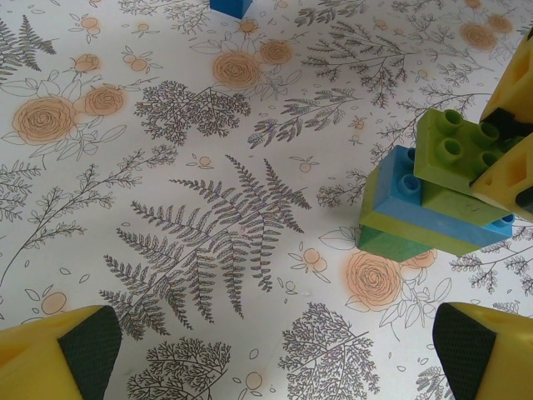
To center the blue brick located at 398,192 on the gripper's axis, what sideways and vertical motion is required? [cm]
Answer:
right 6.0 cm and up 0.7 cm
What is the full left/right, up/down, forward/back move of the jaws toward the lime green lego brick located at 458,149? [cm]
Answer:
right 7.2 cm, up 3.5 cm and forward 5.4 cm
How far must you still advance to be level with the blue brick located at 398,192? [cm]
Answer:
7.3 cm
